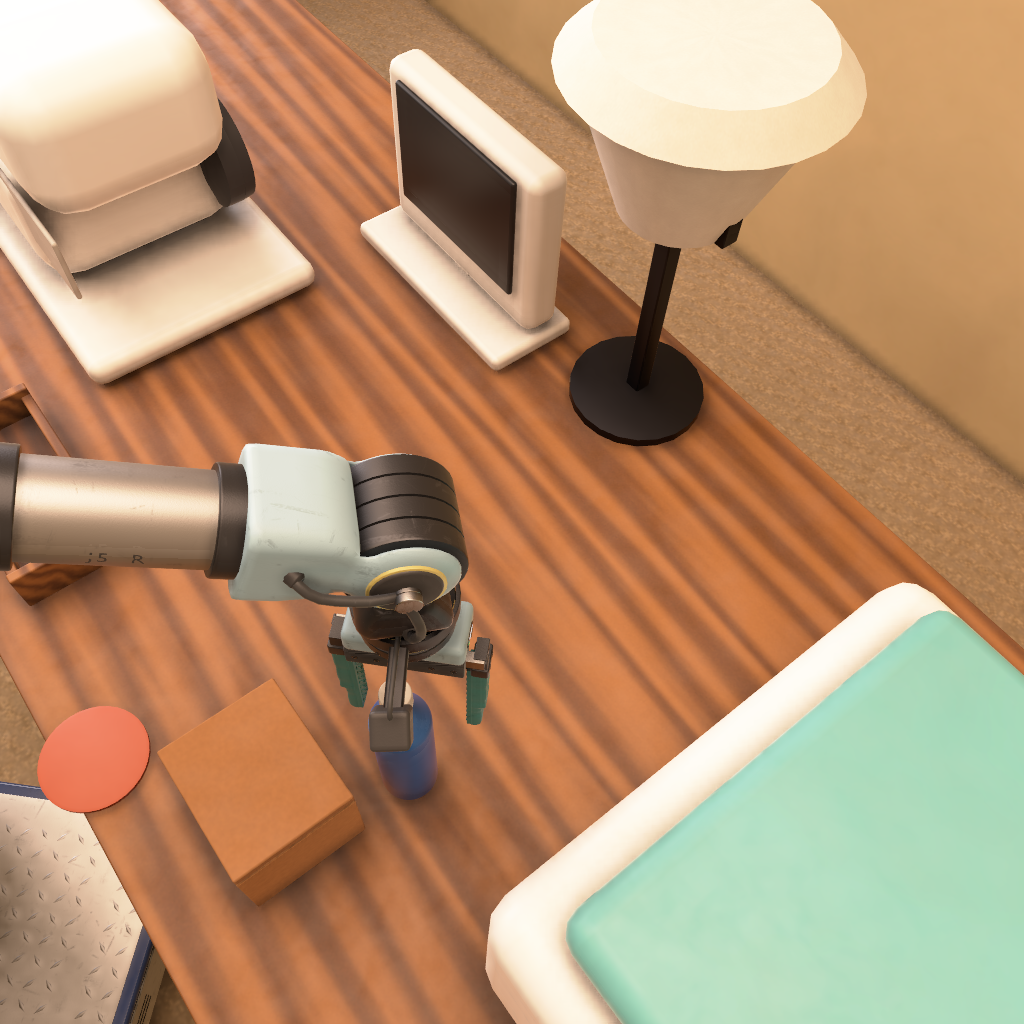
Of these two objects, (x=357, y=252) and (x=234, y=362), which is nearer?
(x=234, y=362)

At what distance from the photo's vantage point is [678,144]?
28.18 inches

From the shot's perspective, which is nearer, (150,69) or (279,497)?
(279,497)

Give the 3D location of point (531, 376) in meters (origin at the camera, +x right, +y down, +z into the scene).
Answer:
(0.024, -0.164, 1.149)

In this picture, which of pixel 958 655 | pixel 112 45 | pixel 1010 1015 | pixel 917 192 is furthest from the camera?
pixel 917 192

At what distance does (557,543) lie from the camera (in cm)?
102.5

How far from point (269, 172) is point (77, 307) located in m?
0.350

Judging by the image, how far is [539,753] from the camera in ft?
2.959

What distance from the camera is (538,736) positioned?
2.988 ft

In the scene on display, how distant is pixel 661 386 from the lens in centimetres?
112.4

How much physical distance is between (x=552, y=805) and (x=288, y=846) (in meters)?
0.246

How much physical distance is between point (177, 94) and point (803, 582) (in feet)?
2.711

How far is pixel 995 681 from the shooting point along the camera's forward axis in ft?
2.217

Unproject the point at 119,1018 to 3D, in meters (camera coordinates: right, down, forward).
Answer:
(-0.539, 0.696, 1.307)

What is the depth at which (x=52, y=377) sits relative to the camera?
44.21 inches

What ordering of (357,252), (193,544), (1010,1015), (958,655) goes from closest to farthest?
(193,544)
(1010,1015)
(958,655)
(357,252)

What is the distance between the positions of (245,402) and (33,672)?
0.373 metres

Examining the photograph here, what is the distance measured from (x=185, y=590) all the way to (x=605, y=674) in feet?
1.438

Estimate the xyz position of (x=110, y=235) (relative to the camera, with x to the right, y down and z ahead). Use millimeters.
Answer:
(-475, -327, 1126)

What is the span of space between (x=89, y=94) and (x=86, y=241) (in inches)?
8.59

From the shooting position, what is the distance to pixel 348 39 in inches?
110.83

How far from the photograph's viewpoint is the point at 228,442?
108.2cm
